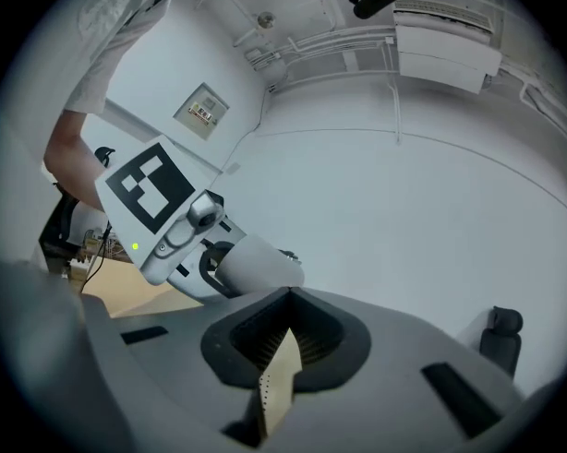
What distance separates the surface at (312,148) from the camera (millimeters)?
Around 1182 millimeters.
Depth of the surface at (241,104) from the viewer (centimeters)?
The depth is 147.6 centimeters.
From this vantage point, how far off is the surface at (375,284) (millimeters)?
I'd say 726 millimeters.
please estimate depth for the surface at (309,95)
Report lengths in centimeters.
That's 137.7 centimeters.
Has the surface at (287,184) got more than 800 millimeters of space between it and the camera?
yes
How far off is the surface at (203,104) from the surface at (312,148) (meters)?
1.372 meters or so.
